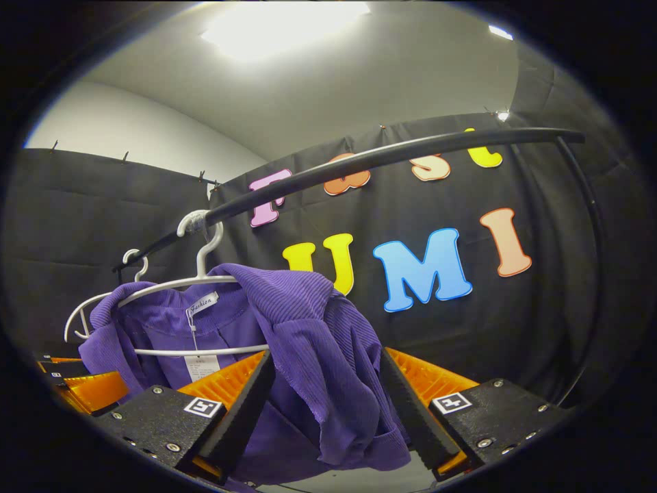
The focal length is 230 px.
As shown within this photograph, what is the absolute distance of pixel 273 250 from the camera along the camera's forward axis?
0.989 m

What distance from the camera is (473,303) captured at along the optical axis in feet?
2.047

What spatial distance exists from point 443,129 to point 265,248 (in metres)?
1.137

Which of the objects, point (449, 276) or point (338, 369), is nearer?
point (338, 369)

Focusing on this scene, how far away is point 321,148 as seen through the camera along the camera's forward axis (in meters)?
1.098

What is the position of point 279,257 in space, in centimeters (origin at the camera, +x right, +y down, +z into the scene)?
(-22.0, 5.7, 96.4)

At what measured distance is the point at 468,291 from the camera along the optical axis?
0.641m

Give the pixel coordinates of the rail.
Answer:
[378,159]

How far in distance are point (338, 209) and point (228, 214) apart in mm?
745

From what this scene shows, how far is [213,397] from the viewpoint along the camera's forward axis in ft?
0.241

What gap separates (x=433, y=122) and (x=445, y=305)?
1.022 meters

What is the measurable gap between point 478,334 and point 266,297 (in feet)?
2.535

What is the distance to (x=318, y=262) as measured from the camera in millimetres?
888

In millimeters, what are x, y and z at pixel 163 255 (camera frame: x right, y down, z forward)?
(-867, 49, 910)

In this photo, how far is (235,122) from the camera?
204.9 cm

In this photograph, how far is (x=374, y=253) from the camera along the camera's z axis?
816 millimetres

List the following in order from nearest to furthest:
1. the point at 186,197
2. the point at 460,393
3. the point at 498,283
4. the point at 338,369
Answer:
the point at 460,393
the point at 338,369
the point at 498,283
the point at 186,197

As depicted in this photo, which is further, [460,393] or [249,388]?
[249,388]
